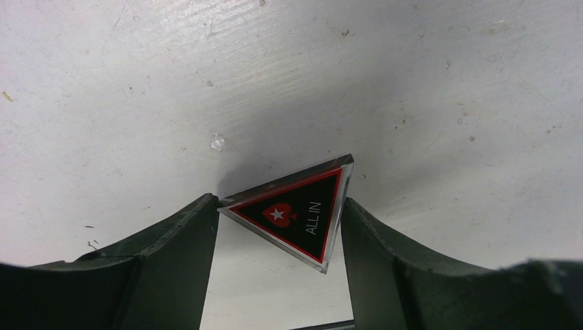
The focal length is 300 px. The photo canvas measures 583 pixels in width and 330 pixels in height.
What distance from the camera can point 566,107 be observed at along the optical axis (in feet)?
0.409

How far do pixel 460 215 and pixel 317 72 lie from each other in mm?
105

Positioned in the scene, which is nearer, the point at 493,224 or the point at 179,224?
the point at 179,224

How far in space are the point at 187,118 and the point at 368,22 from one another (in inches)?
3.48

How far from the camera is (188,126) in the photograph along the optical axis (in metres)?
0.140

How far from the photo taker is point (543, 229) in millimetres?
155

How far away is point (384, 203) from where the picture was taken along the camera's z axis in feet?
0.504

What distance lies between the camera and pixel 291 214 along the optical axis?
5.80 inches

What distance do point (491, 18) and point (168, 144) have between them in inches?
5.78

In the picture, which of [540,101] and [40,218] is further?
[40,218]

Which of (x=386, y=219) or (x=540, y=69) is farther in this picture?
(x=386, y=219)

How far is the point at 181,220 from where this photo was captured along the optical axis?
0.346ft

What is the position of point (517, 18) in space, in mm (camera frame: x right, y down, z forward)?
(85, -56, 110)

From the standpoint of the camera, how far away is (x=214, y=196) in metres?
0.142

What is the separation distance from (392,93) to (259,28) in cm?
6.1

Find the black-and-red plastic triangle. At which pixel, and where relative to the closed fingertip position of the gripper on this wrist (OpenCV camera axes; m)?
(297, 214), offset (0.009, 0.006, -0.002)

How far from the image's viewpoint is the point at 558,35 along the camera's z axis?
0.368 ft

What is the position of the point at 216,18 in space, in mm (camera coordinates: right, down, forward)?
(-29, -60, 117)
